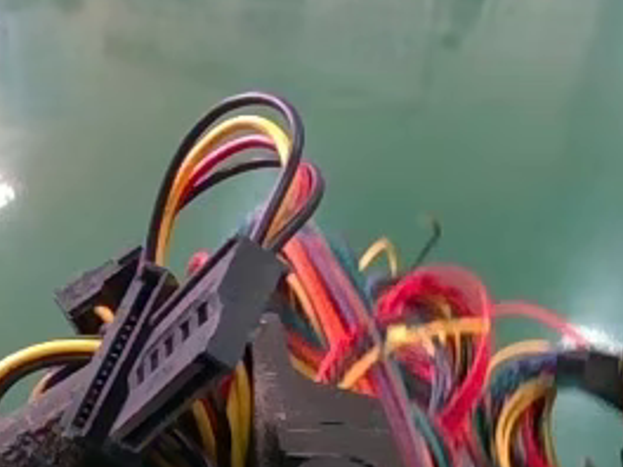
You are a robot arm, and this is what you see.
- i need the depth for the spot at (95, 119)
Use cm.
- It's 287.3 cm away.
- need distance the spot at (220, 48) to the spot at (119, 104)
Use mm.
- It's about 545 mm.
